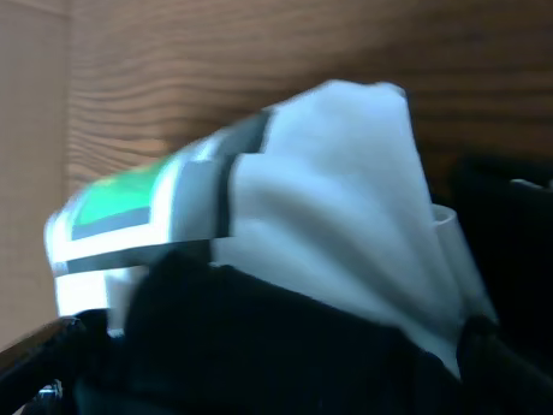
measured fingertip distance to the dark cloth seen at (x=233, y=347)	9 mm.
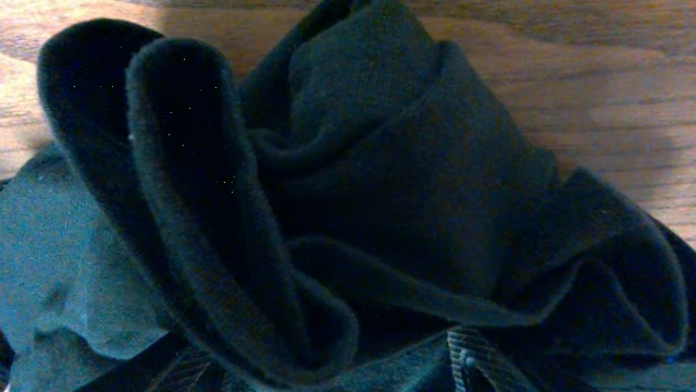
measured fingertip distance to the cloth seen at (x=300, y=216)	39 mm.
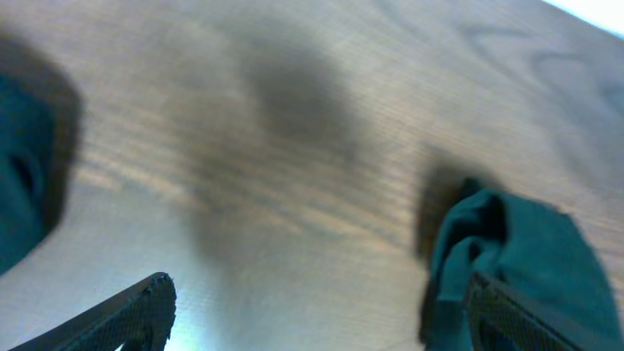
measured fingertip distance to the cloth seen at (x=26, y=122)	180 mm.
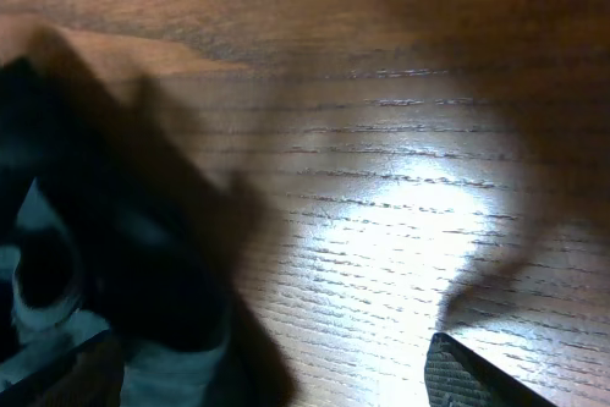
measured fingertip distance to the dark cloth seen at (x=26, y=226)	81 mm.
